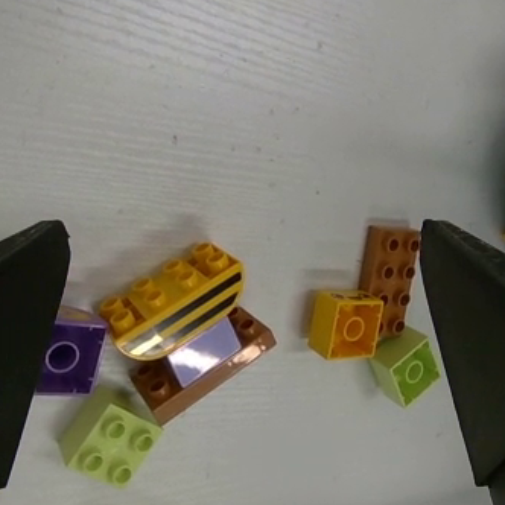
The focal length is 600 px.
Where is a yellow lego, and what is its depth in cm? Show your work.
Pixel: (169, 308)
Edge pixels: (114, 339), (241, 263)
Size in the image = √((241 − 114)² + (339 − 263)²) = 148 px
Real size ≈ 6.1 cm
Depth = focal length × real size ÷ size in the image = 600 × 6.1 ÷ 148 = 24.7 cm
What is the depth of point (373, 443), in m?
0.364
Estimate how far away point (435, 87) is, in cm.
34.5
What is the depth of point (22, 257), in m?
0.124
